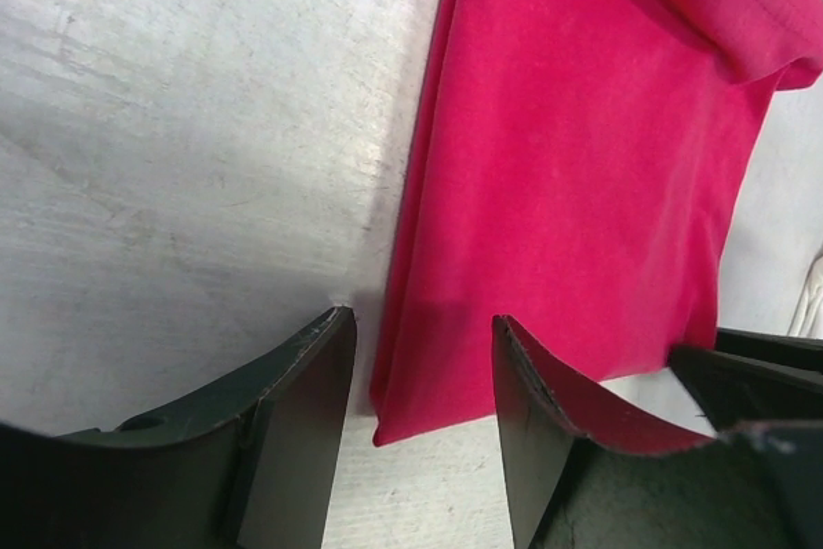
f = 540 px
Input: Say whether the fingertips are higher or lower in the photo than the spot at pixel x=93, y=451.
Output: Higher
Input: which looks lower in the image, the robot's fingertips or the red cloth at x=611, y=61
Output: The robot's fingertips
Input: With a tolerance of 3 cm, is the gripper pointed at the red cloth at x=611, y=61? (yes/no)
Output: No
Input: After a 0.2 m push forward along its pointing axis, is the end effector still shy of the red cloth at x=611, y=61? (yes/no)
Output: No
